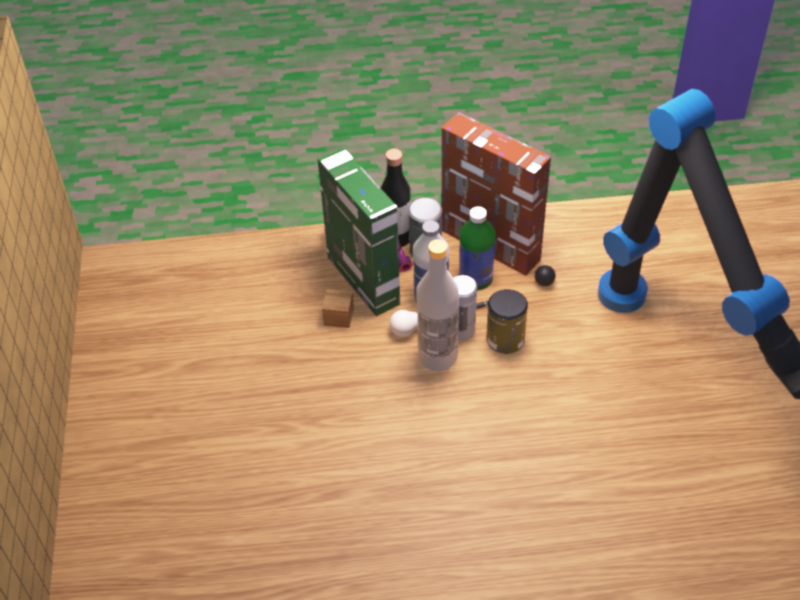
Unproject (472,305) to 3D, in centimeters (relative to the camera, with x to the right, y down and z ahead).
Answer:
(13.4, 1.0, 219.1)

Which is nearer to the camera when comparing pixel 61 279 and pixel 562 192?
pixel 61 279

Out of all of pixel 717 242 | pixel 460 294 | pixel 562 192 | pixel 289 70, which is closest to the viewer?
pixel 717 242

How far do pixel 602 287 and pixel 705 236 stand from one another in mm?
288

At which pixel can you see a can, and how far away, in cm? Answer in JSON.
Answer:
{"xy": [506, 321], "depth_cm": 216.2}

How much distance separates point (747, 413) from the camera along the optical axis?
2137 millimetres

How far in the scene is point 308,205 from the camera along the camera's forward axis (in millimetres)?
3832

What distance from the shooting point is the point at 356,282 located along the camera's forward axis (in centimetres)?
232.0

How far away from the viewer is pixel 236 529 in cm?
200.8

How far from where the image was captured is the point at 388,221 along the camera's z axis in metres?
2.132

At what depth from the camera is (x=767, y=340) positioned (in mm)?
1903

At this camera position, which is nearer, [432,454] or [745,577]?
[745,577]

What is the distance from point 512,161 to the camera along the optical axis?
85.52 inches

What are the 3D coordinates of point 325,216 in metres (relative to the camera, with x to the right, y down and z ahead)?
(-0.146, -0.163, 2.310)

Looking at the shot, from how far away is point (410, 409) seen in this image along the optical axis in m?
2.161

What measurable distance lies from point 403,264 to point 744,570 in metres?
0.869

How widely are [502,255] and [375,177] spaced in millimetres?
1597

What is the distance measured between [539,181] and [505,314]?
0.256 m

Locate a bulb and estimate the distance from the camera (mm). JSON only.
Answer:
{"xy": [403, 323], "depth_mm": 2236}
